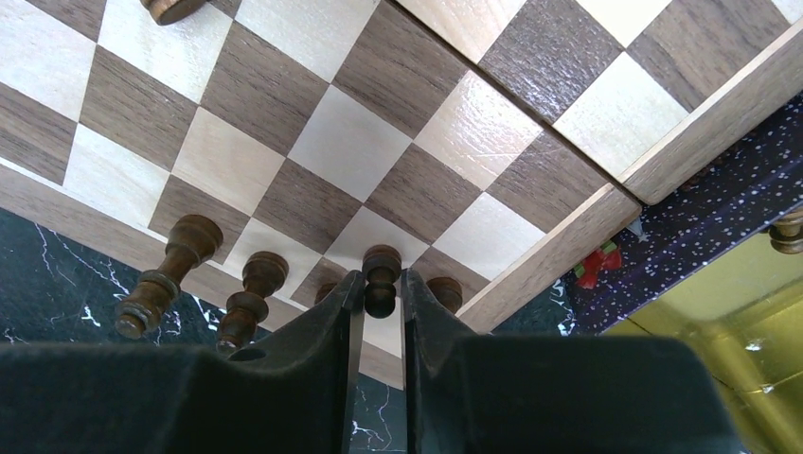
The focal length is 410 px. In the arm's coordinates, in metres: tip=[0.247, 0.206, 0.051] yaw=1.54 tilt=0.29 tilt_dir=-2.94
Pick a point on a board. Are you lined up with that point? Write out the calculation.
Board: at (341, 142)
Where the gripper would land: (380, 279)
Offset right in the image ≈ -0.012 m
Offset up in the image ≈ 0.048 m
Image right, in the arm's axes = (cos(yaw), sin(yaw)) = (cos(1.54), sin(1.54)) = (0.031, 1.000)
Image up, in the arm's axes = (-sin(yaw), cos(yaw)) = (-1.000, 0.031)
Move = offset right · image right + offset up · image up = -0.012 · (0.031, 1.000) + 0.048 · (-1.000, 0.031) = (-0.048, -0.011) m
New position = tip + move = (0.247, 0.206) + (-0.048, -0.011) = (0.199, 0.195) m
Distance to move = √((-0.048)² + (-0.011)²) = 0.049 m
Lined up (within 0.02 m)? 0.049 ≥ 0.02, so no
